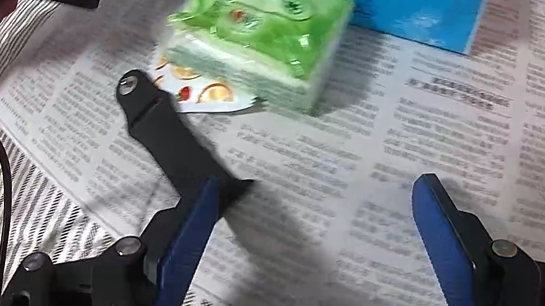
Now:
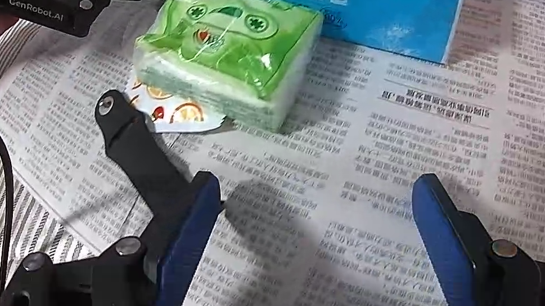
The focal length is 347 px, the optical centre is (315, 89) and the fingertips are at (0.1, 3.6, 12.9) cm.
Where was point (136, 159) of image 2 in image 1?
[159, 140]
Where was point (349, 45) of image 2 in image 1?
[376, 34]
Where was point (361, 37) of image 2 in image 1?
[389, 26]
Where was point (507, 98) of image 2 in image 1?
[525, 90]
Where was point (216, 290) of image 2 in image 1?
[245, 271]
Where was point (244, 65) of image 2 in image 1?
[282, 45]
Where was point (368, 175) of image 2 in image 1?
[397, 157]
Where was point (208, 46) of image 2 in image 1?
[244, 26]
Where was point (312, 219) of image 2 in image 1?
[343, 198]
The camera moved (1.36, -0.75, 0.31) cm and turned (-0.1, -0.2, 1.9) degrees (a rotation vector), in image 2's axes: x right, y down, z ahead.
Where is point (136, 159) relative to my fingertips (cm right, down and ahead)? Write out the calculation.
In image 1: (159, 140)
Lens distortion: too large to triangulate
Estimated depth ≈ 13.9 cm
Right of the camera ≈ -8.0 cm
Down from the camera ≈ 3.1 cm
Offset = (right, down, depth) − fingertips = (-8.0, 3.1, 13.9) − (0.1, 3.6, 12.9) = (-8.1, -0.5, 1.0) cm
Between the fingers? no
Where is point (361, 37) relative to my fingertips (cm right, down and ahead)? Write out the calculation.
In image 1: (389, 26)
Lens distortion: small
With the camera's turn undone = (389, 26) rotated by (0.1, 0.2, -1.9) degrees = (388, 23)
Shift in x = 388 − 361 = 27 px
Pixels from centre = 388 − 315 = 73 px
Depth = (focal length × move right − pixels from centre × move ahead) / shift = (347 × 1.36 − 73 × 0.31) / 27 = (471.92 − 22.63) / 27 = 449.29 / 27 = 16.6 cm
Right of the camera = (x − centre x) × depth / focal length = (361 − 315) × 16.6 / 347 = 2.2 cm
Down from the camera = (y − centre y) × depth / focal length = (37 − 89) × 16.6 / 347 = -2.5 cm
Offset = (right, down, depth) − fingertips = (2.2, -2.5, 16.6) − (0.1, 3.6, 12.9) = (2.1, -6.1, 3.7) cm
Between the fingers? no
